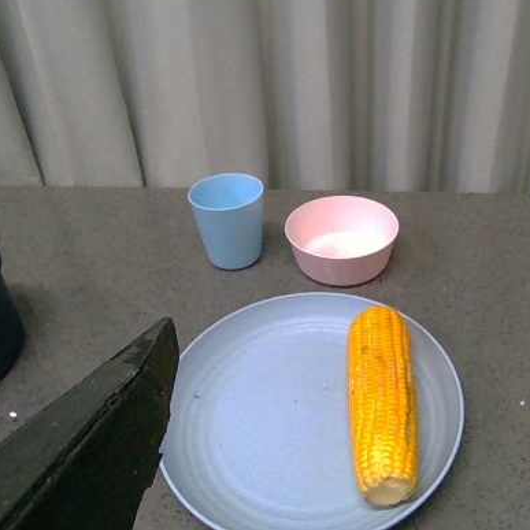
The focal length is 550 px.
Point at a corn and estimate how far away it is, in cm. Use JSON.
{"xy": [382, 404], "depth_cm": 36.6}
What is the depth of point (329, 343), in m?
0.474
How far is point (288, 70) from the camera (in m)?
0.676
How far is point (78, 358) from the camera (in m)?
0.478
